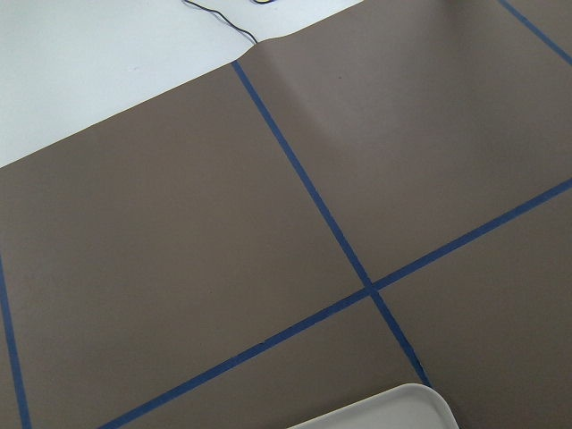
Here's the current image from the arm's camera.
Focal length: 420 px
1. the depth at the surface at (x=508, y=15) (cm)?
Roughly 60.2 centimetres.
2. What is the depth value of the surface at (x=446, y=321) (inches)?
The surface at (x=446, y=321) sits about 17.3 inches away.
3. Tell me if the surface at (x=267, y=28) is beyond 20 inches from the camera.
Yes.
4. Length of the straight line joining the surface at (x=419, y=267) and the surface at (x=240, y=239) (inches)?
8.3 inches
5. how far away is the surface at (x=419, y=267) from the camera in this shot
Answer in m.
0.467 metres or so.
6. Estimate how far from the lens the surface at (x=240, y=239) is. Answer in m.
Looks like 0.506 metres.
